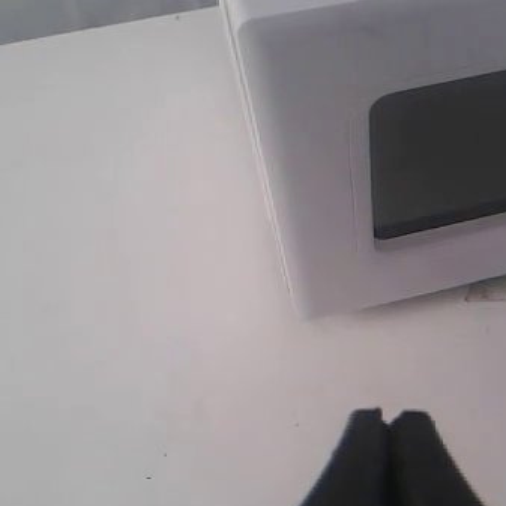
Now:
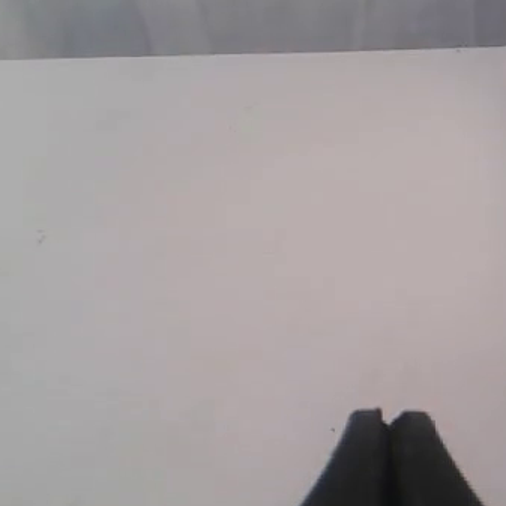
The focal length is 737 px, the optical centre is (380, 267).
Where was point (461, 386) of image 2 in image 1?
[245, 412]
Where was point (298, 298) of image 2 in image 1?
[92, 360]
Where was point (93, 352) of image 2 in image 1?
out of view
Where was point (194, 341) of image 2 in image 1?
[12, 429]
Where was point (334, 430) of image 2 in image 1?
[153, 481]
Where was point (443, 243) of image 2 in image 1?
[207, 270]
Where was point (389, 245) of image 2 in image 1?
[160, 282]
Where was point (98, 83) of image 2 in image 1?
out of view
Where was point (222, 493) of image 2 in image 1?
out of view
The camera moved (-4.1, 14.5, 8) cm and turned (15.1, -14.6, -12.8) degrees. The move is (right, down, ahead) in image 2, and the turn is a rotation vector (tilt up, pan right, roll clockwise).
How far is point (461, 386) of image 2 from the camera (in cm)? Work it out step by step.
Same point in image 1: (245, 412)
Lens distortion: small
Corrected for the turn = (245, 412) rotated by (-15.1, 14.6, 12.8) degrees = (377, 608)
Shift in y = 608 − 386 = 222 px
Pixels from centre = 608 − 267 = 341 px
Depth = (focal length × move down − pixels from centre × move ahead) ÷ shift = (737 × 14.5 − 341 × 8) ÷ 222 = (10686.5 − 2728) ÷ 222 = 7958.5 ÷ 222 = 35.8 cm
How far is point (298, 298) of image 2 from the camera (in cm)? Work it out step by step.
Same point in image 1: (92, 360)
Lens distortion: small
Corrected for the turn = (92, 360) rotated by (-15.1, 14.6, 12.8) degrees = (248, 508)
Shift in y = 508 − 298 = 210 px
Pixels from centre = 508 − 267 = 241 px
Depth = (focal length × move down − pixels from centre × move ahead) ÷ shift = (737 × 14.5 − 241 × 8) ÷ 210 = (10686.5 − 1928) ÷ 210 = 8758.5 ÷ 210 = 41.7 cm
